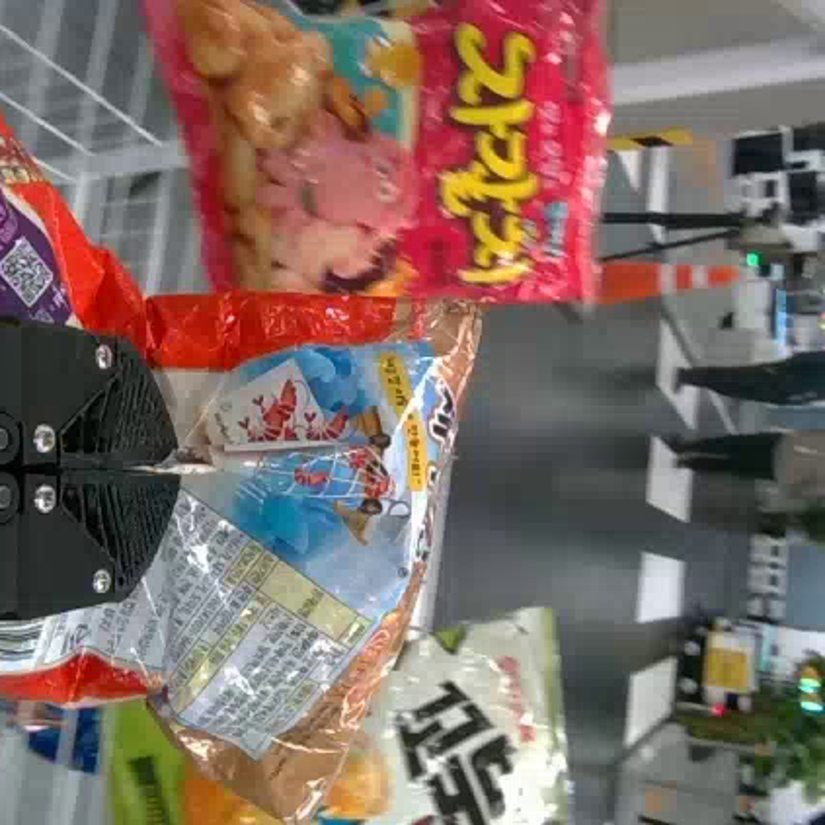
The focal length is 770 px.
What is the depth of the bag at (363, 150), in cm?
41.2
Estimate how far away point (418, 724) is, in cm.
38.5
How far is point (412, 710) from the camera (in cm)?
38.8
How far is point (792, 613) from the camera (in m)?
6.625
